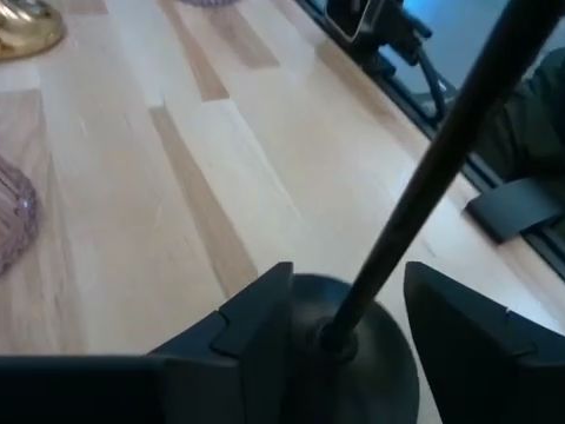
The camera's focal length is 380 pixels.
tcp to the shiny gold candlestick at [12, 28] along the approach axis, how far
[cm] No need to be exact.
Roughly 12 cm ahead of the tips.
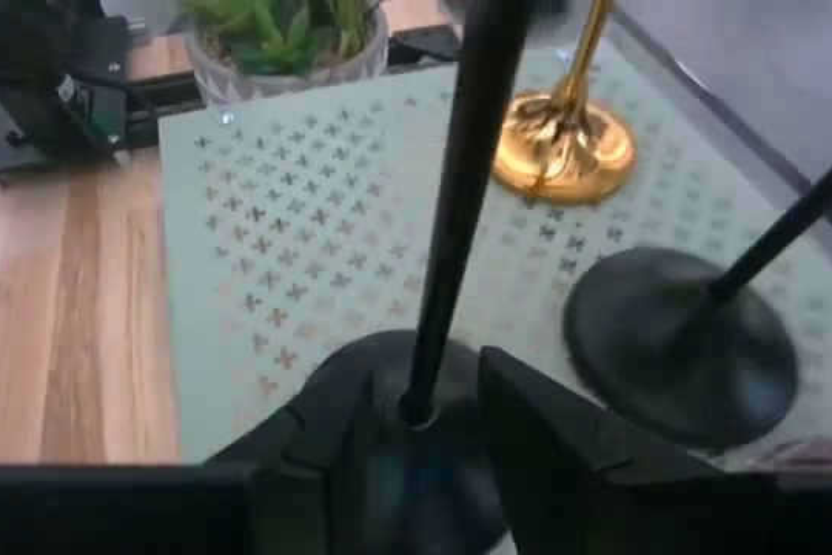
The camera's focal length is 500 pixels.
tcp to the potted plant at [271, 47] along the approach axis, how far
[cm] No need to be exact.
Roughly 22 cm ahead of the tips.
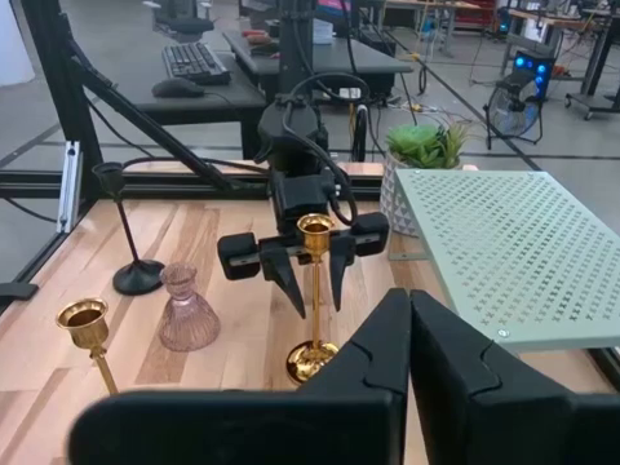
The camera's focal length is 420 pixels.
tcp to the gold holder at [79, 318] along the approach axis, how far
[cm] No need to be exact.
Roughly 17 cm ahead of the tips.
